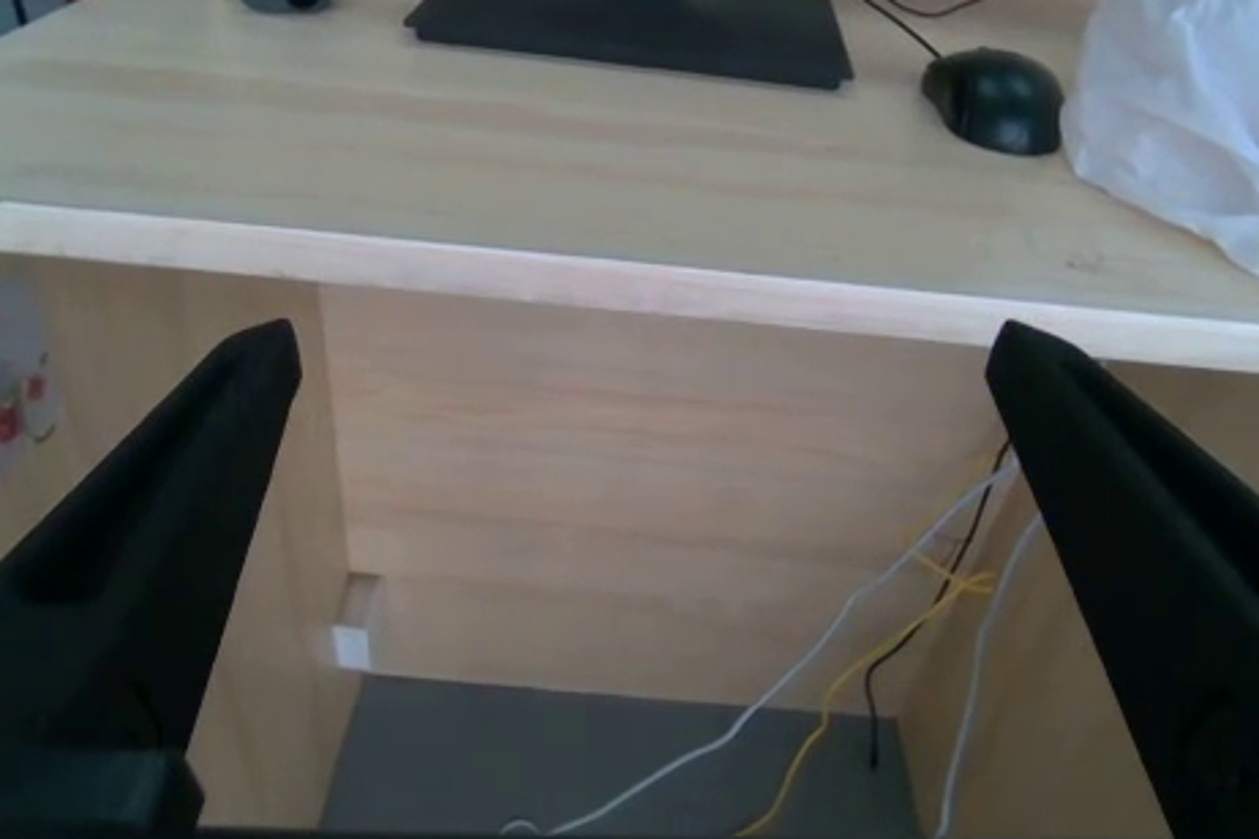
- Would the black mouse sit on the right once the photo is rotated through 180 degrees?
- No.
- Which side of centre, left or right, is the only one the black mouse is present in?
- Right.
